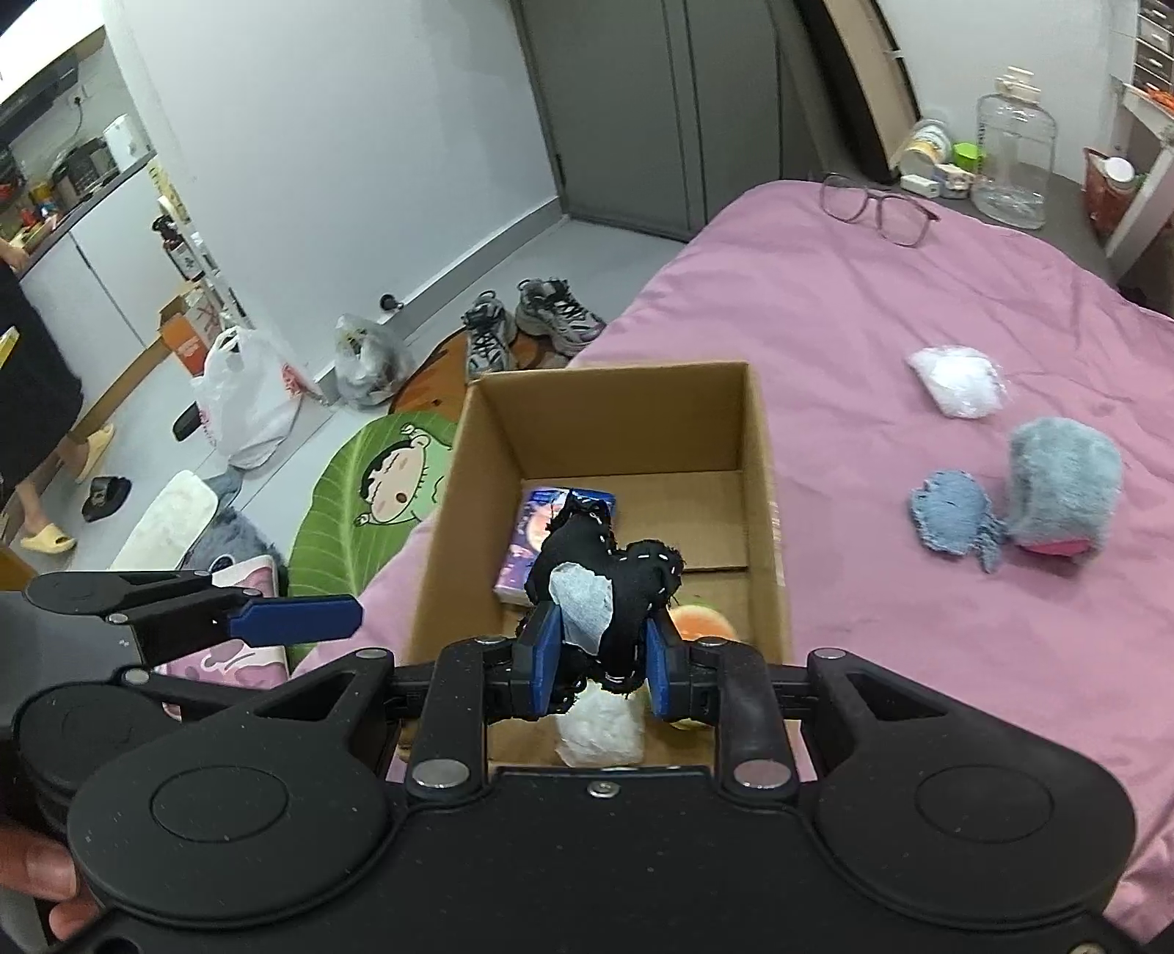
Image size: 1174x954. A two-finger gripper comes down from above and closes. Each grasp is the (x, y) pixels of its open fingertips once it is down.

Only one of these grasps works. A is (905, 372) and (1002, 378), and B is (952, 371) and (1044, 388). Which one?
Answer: A

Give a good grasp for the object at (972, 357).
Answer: [[904, 371], [1008, 394]]

